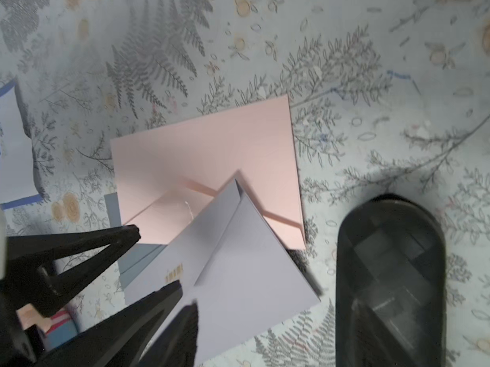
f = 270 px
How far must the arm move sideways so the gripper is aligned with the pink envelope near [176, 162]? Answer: 0.10 m left.
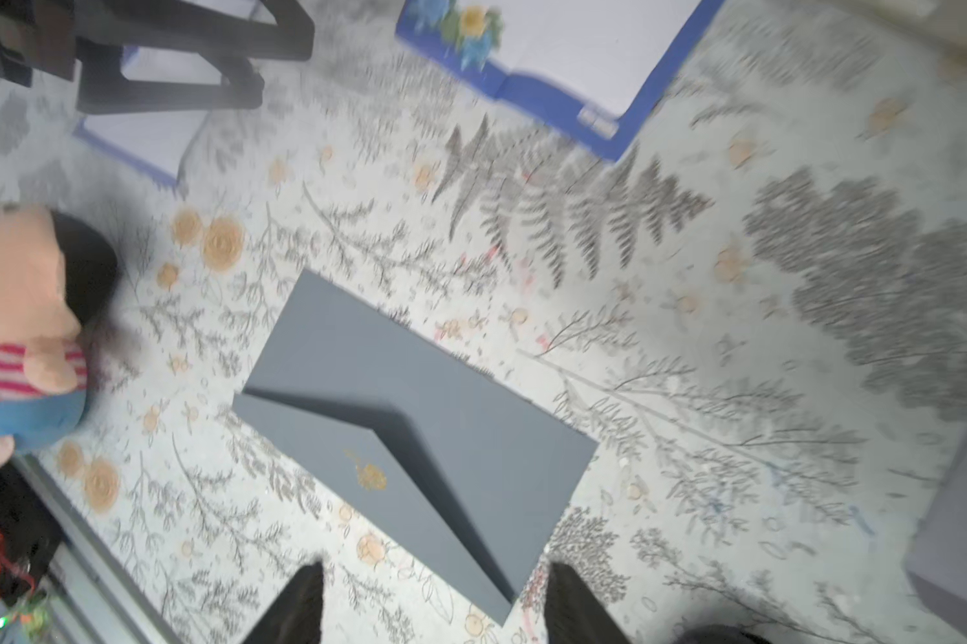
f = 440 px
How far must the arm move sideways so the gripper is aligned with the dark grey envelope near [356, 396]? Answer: 0.05 m left.
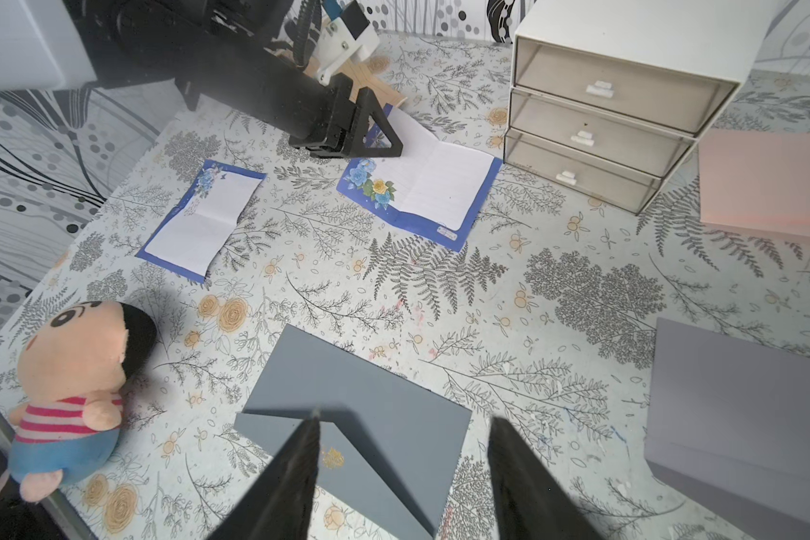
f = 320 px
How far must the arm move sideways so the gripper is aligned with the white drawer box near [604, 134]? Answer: 0.17 m right.
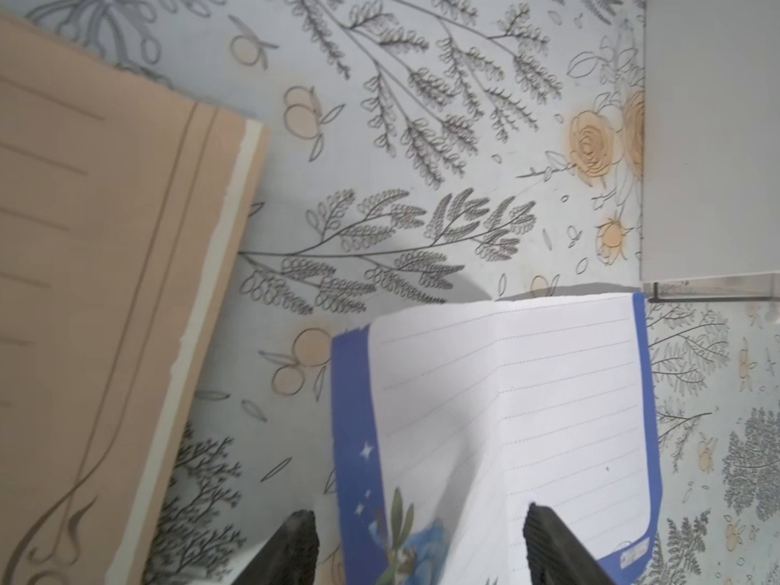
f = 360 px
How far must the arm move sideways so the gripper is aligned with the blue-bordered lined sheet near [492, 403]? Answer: 0.03 m right.
